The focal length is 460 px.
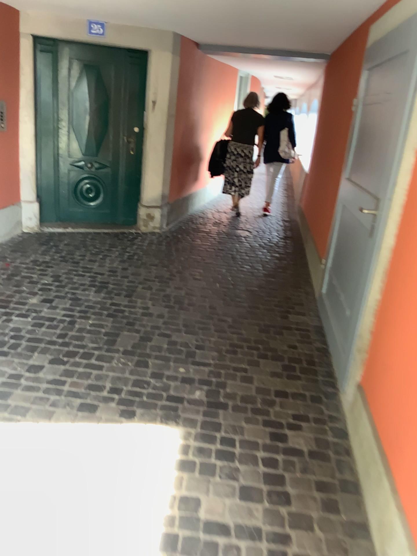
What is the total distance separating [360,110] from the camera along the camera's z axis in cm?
317

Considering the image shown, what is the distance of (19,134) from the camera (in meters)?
4.43

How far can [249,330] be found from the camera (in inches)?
128

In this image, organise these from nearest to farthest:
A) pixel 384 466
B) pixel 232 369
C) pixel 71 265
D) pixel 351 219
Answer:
pixel 384 466
pixel 232 369
pixel 351 219
pixel 71 265

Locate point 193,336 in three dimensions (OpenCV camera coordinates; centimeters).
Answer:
(-10, 43, 309)

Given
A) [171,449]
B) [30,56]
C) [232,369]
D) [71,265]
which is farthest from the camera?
[30,56]

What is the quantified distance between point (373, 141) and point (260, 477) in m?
1.91

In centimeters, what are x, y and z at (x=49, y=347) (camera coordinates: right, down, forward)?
(-95, 45, 276)

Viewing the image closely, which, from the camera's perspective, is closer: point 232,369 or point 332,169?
point 232,369

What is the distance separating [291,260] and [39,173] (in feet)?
9.28

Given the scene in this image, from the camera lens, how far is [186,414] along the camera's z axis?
229cm

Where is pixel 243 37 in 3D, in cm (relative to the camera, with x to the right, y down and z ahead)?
(35, -230, 450)

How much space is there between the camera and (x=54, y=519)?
1.66m

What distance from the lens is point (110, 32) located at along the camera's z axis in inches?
182

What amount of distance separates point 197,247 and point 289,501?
3250 millimetres

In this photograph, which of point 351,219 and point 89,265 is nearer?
point 351,219

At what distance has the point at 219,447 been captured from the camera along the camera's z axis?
2096 millimetres

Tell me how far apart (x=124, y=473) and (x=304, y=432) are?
89cm

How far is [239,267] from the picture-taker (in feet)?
14.4

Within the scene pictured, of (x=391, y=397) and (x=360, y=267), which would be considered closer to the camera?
(x=391, y=397)

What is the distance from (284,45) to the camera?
15.1 feet

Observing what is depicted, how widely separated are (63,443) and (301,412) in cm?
118

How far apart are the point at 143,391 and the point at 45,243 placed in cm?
268
